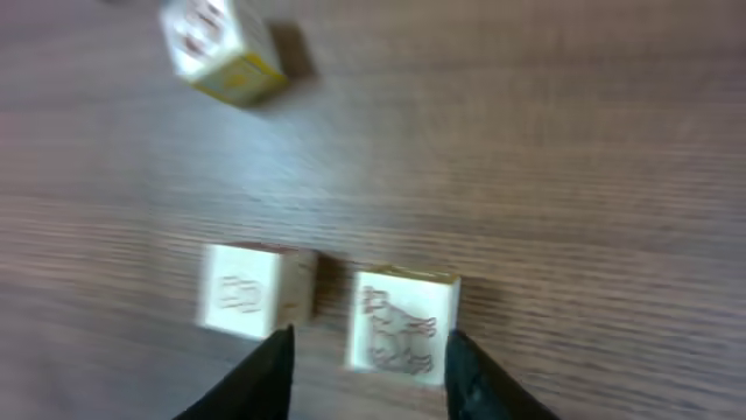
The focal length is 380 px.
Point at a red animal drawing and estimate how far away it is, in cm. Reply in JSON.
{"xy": [400, 333], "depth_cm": 11.3}
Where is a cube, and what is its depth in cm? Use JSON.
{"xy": [405, 299], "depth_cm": 11.3}
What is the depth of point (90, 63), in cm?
20.8
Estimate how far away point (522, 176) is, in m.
0.133
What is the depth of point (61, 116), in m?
0.214
